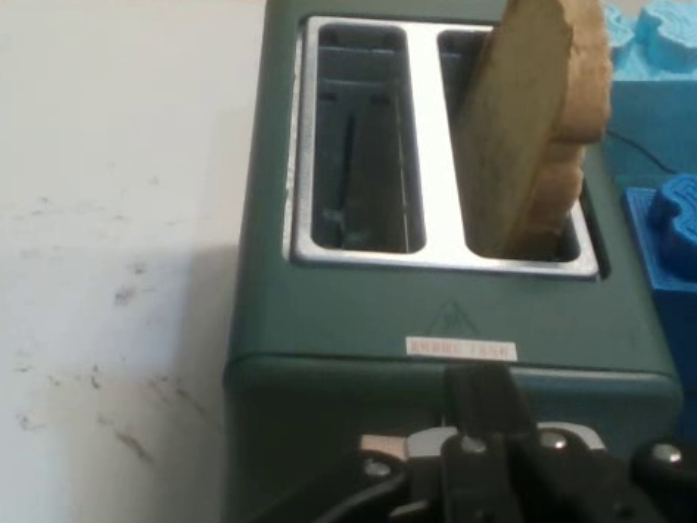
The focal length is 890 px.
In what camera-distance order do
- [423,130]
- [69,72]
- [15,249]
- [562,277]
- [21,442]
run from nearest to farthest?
[562,277] → [423,130] → [21,442] → [15,249] → [69,72]

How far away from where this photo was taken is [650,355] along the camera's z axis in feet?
0.835

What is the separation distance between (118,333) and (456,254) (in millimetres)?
231

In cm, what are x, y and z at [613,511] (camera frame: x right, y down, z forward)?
(3.4, 3.3, 11.7)

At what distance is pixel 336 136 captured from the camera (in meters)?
0.404

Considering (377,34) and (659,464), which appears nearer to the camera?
(659,464)

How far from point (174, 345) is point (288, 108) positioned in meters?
0.167

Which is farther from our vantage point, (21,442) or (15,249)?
(15,249)

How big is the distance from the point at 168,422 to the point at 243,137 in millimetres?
224

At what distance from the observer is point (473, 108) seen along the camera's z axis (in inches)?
14.40

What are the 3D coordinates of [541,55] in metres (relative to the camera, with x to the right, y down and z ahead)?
(0.064, -0.068, 0.299)

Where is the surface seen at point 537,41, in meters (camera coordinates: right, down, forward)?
(0.064, -0.074, 0.306)

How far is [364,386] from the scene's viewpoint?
24.4 cm

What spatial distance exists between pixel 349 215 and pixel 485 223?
105mm

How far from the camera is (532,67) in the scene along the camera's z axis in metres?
0.305

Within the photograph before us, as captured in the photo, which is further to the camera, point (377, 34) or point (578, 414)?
point (377, 34)

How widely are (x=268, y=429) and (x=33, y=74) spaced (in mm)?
435

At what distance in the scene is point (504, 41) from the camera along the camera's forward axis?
339 millimetres

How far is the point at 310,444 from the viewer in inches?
10.16

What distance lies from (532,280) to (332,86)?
15.7cm

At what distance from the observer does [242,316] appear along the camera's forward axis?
0.254m

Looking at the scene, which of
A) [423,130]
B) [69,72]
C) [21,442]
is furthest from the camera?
[69,72]

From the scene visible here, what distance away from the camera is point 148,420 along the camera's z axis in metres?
0.411
